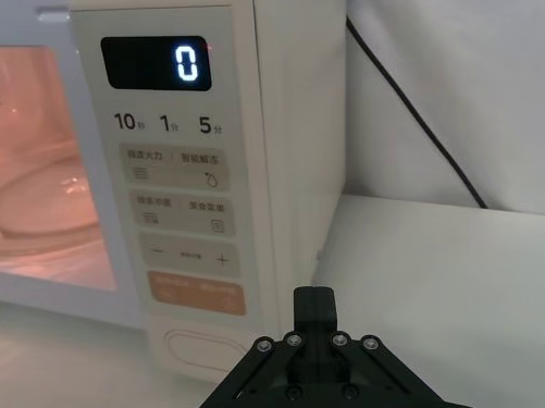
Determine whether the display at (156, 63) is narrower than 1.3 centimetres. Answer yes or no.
no
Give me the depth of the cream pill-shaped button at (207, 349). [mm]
261 millimetres
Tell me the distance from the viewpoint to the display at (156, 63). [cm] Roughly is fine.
19 centimetres
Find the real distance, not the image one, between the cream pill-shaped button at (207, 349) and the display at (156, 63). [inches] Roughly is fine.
7 inches
